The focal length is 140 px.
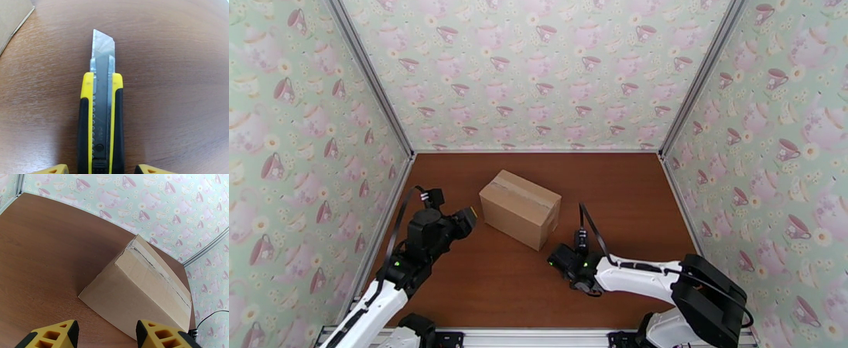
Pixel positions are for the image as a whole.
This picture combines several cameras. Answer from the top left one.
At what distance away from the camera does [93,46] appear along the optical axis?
10.2 centimetres

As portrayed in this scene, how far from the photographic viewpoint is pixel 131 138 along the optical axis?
4.00 inches

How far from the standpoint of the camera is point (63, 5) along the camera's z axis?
117mm

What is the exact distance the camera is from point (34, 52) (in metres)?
0.104

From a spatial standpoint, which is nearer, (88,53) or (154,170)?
(154,170)

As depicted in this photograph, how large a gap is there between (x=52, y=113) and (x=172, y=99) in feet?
0.332

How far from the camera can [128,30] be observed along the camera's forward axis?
11.9cm

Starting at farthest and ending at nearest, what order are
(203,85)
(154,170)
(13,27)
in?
(203,85)
(13,27)
(154,170)

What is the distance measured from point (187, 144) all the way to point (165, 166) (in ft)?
0.097

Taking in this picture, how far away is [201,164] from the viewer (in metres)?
0.106

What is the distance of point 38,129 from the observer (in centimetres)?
9.3

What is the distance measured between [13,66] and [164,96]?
0.140m

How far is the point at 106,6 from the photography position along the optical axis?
0.122m

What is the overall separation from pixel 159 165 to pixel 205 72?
0.108 meters

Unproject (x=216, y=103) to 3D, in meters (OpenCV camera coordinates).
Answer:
(0.119, 0.015, 0.121)

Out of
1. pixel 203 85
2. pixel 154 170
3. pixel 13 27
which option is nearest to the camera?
pixel 154 170

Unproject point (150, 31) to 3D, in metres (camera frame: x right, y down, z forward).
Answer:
(0.035, -0.055, 0.122)

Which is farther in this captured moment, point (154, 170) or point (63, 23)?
point (63, 23)

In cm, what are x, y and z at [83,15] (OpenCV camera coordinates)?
(-2.9, -7.0, 11.6)

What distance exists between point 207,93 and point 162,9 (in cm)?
10.6

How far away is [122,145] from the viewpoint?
83mm

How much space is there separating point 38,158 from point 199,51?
19.4 centimetres

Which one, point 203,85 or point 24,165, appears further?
point 203,85
